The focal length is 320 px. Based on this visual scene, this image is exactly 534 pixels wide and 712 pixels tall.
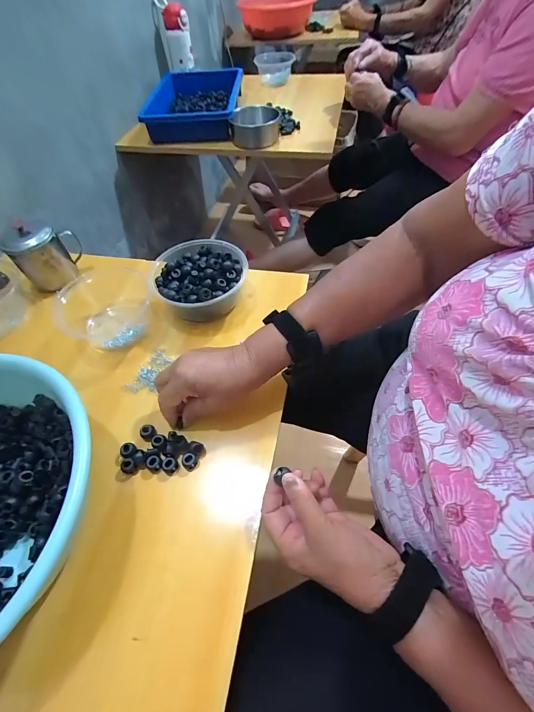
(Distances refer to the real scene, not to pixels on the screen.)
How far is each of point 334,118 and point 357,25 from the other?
1049 mm

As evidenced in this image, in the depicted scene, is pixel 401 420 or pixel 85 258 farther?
pixel 85 258

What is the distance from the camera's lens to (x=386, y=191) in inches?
35.28

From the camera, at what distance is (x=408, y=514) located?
27.4 cm

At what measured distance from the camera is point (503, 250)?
0.247 meters

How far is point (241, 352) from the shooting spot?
351 millimetres

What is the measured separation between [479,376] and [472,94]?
845 mm

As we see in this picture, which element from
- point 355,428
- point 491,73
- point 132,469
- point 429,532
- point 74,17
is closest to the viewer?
point 429,532

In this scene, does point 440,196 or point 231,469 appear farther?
point 231,469

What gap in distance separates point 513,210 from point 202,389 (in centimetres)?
29.1

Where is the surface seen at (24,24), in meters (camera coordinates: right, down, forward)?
(-0.586, -0.795, 0.780)

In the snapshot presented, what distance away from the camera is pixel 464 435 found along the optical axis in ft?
0.708

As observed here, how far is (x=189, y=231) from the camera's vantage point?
1348mm

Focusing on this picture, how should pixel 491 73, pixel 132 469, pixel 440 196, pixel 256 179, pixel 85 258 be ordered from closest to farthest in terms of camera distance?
1. pixel 440 196
2. pixel 132 469
3. pixel 85 258
4. pixel 491 73
5. pixel 256 179

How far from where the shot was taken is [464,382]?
210mm

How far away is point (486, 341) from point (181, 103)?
3.854 feet

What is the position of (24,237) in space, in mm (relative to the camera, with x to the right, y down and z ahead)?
(-368, -177, 474)

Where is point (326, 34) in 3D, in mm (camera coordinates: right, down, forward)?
(268, -1458, 1528)

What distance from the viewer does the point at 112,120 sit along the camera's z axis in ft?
3.566

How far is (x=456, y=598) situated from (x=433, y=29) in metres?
2.122

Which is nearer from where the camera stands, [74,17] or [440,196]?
[440,196]

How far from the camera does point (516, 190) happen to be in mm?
216

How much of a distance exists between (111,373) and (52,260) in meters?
0.233
